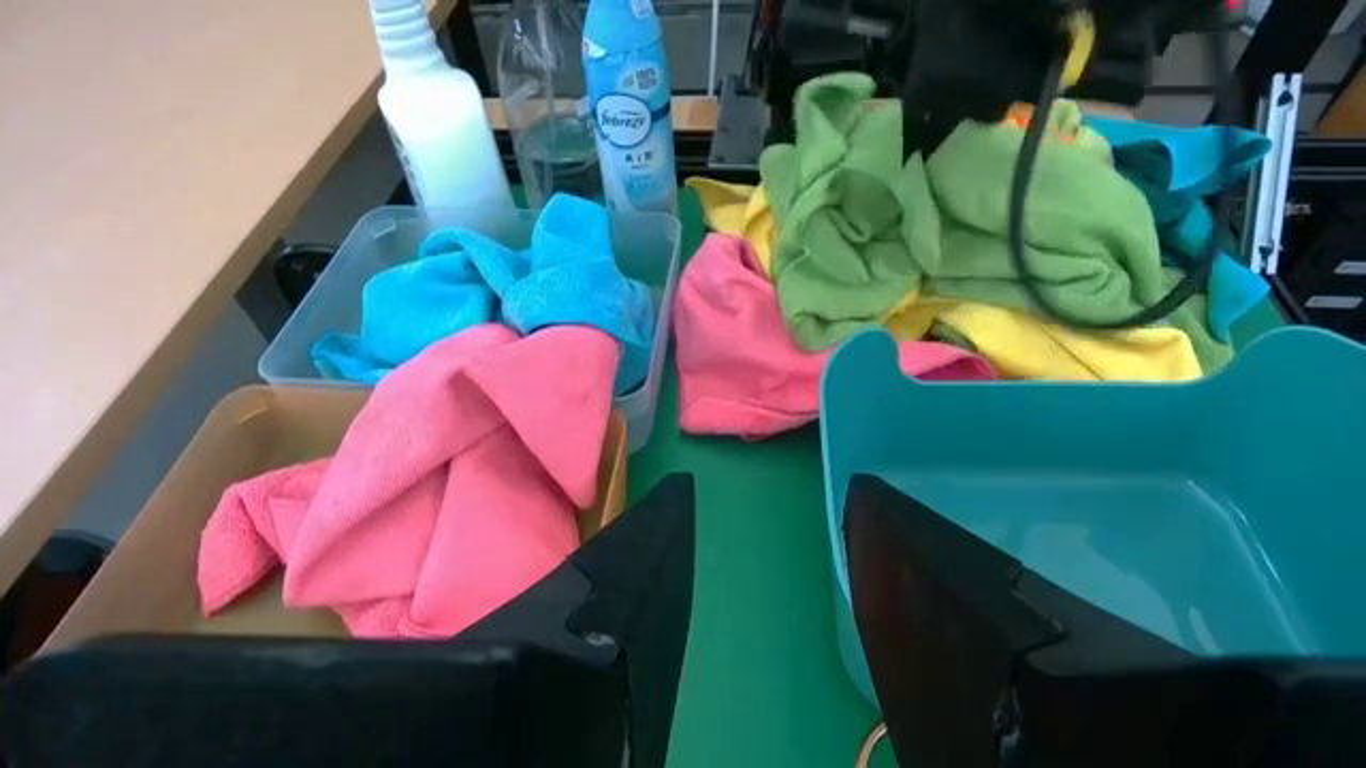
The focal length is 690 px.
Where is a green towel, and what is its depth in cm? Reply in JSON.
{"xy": [888, 222], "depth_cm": 45.9}
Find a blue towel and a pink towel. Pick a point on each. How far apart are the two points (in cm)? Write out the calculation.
Blue towel: at (472, 284), depth ≈ 43.6 cm
Pink towel: at (415, 525), depth ≈ 36.0 cm
Gap in the image plane ≈ 13.8 cm
Depth gap = 43.6 - 36.0 = 7.6 cm
Total distance = √(gap in the image plane² + depth gap²) = √(13.8² + 7.6²) = 15.8 cm
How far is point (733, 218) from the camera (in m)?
0.55
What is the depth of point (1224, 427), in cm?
38.5
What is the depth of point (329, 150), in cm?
73.4
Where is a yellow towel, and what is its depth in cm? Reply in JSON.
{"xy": [737, 210], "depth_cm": 55.6}
